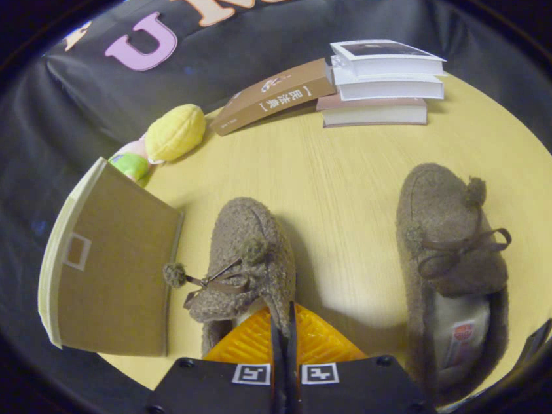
**which of the surface at [213, 138] and the surface at [108, 260] does the camera see from farther away
Answer in a sentence.**
The surface at [213, 138] is more distant.

**Range to the surface at [330, 241]? Tell me briefly.**
Close to 224 millimetres.

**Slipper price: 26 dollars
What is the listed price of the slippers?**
26 dollars

**What's the camera depth reading for the table at [347, 176]? Answer in a sentence.**
The depth is 260 millimetres.

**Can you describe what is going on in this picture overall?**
A gripper with orange fingers reaches toward a pair of fuzzy brown slippers with bows and pom-poms. Around them are some books, a tan box-like item and a few soft, colourful objects. Dark material with colourful letters on it forms the backdrop.

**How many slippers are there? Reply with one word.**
Two

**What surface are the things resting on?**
A light wooden table

